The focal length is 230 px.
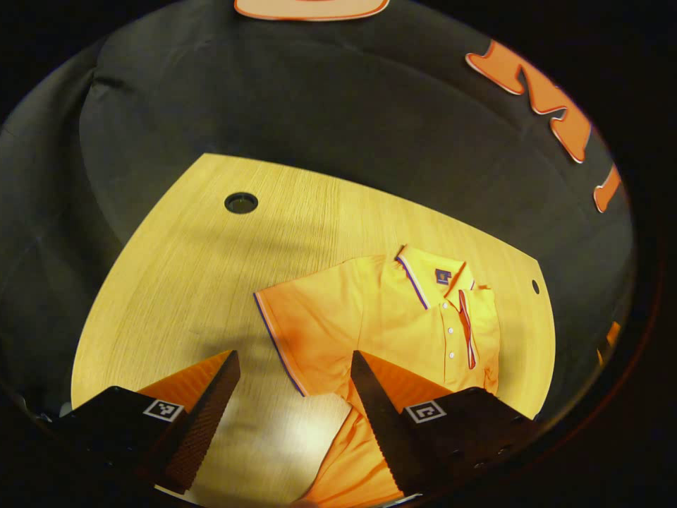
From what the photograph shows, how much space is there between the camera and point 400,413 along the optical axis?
72 mm

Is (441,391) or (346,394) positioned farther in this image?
(346,394)

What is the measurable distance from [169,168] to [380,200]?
484 mm

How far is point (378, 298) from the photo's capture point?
305 millimetres

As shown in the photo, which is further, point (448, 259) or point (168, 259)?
point (448, 259)

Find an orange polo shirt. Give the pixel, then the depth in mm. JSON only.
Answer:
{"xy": [401, 317], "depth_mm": 297}

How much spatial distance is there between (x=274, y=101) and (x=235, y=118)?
93mm

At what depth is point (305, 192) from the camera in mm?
391

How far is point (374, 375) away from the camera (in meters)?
0.113

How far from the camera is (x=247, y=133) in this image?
0.380m

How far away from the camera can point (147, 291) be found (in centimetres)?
19.6

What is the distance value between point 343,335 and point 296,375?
0.257 ft

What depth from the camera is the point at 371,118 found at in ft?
1.139

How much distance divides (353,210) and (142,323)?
15.15 inches

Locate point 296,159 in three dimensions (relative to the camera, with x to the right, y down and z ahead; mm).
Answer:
(-82, -232, 439)

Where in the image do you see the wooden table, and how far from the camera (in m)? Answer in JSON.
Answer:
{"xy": [183, 268], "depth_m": 0.232}

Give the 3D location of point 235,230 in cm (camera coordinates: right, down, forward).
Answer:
(-14.4, -3.9, 29.5)

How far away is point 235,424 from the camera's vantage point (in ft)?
0.488

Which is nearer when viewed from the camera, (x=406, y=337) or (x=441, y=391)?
(x=441, y=391)
